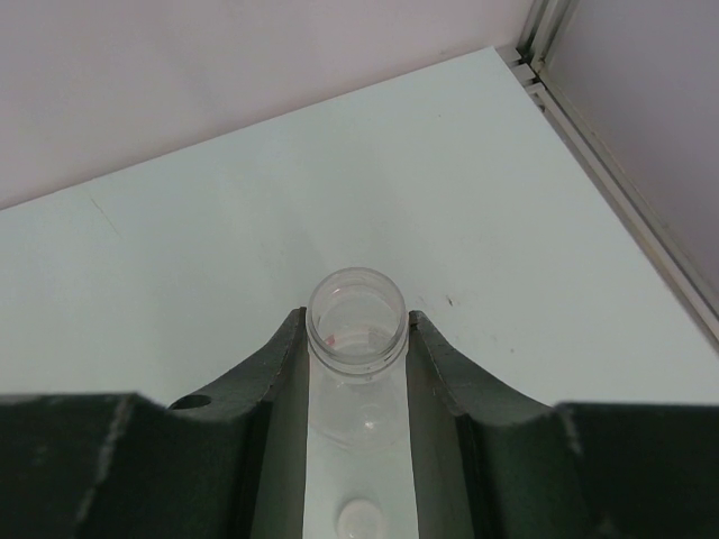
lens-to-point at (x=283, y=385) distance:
9 cm
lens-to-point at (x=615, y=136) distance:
44 cm
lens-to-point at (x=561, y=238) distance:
38 cm
